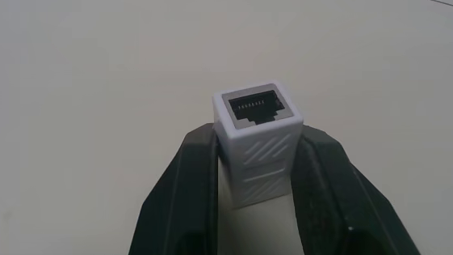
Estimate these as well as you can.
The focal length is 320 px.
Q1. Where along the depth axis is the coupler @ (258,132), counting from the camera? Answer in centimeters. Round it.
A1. 8 cm

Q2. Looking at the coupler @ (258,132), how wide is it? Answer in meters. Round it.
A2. 0.02 m

